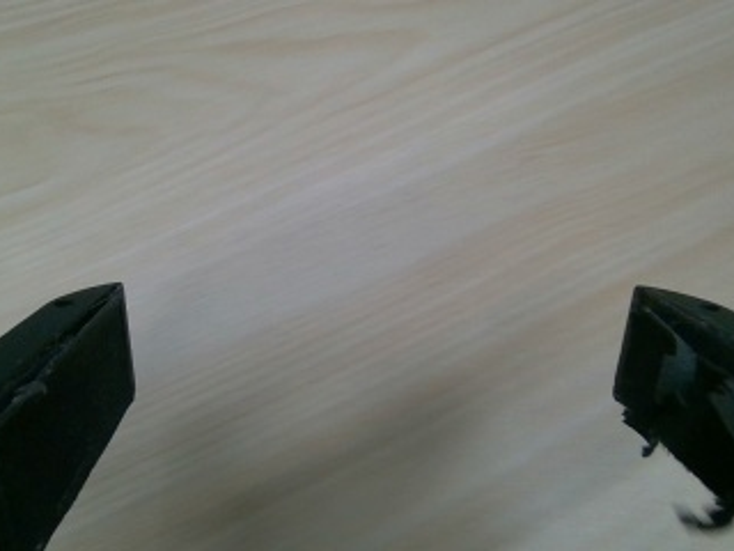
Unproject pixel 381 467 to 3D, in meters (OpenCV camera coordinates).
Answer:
(0.003, 0.047, 0.121)

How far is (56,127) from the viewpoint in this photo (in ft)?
0.467

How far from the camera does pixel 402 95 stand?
0.542ft

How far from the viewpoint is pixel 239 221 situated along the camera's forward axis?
0.462ft

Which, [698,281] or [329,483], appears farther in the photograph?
[698,281]

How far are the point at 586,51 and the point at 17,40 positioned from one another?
0.194 meters

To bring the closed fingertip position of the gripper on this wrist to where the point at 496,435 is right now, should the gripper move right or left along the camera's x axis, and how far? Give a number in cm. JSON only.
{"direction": "right", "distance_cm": 3.2}

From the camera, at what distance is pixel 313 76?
163 mm

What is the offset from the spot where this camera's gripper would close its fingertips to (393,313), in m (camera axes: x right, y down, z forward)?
(0.006, 0.003, 0.023)

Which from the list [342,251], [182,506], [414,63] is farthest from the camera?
[414,63]

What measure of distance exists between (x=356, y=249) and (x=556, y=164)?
2.83 inches

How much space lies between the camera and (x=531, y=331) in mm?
140

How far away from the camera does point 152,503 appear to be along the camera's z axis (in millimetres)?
112

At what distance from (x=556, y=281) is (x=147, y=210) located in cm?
11.9

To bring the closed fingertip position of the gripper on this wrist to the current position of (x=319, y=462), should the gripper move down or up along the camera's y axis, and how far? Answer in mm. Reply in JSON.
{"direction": "down", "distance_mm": 38}

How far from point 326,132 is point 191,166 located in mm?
43

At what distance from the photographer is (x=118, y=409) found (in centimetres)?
8.1

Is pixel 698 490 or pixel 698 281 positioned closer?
pixel 698 490

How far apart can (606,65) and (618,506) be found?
5.71 inches

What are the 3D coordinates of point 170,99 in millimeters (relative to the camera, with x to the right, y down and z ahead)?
(-62, -55, 152)

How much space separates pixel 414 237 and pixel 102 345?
0.305 feet

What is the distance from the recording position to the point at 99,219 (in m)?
0.134

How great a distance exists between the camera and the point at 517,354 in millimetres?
137

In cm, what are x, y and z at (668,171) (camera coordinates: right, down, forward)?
(9.7, -3.4, 16.8)

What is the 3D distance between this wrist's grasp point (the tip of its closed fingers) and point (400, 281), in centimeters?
2.9

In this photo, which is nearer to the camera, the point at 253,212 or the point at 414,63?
the point at 253,212

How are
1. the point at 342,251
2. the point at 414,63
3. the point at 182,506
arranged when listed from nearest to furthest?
1. the point at 182,506
2. the point at 342,251
3. the point at 414,63
